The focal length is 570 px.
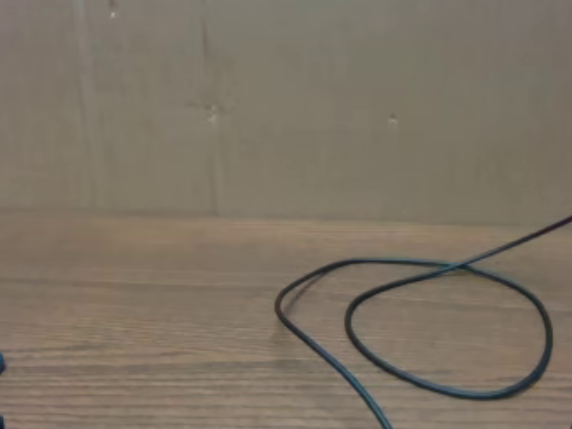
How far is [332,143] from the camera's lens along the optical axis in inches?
23.71

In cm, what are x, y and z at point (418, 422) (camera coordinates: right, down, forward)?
(8.2, 12.9, 34.2)

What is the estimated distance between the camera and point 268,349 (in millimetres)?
416

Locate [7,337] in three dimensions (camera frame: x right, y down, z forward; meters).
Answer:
(-0.218, 0.097, 0.439)

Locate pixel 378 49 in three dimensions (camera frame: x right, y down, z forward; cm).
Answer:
(9.1, -16.2, 56.2)

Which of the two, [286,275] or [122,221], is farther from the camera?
[122,221]

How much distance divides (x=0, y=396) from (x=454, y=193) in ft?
1.508

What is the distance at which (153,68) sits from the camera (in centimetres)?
60.2

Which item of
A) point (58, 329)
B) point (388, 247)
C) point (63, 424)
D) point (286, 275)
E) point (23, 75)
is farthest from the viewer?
point (23, 75)

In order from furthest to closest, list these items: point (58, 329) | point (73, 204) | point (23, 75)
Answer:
point (73, 204)
point (23, 75)
point (58, 329)

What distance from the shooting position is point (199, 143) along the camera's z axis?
624mm

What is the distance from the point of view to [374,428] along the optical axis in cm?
34.0

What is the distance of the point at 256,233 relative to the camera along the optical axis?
0.605 metres

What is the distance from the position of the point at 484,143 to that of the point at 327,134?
0.161 m

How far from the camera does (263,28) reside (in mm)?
572

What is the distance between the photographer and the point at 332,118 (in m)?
0.593

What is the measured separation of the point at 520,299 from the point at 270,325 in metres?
0.211

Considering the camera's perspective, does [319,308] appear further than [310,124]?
No

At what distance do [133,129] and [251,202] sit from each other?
0.502 ft

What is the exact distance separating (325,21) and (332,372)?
34.5 centimetres

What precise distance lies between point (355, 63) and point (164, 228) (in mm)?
270

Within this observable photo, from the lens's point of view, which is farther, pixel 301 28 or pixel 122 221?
pixel 122 221

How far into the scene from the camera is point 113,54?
0.603 metres
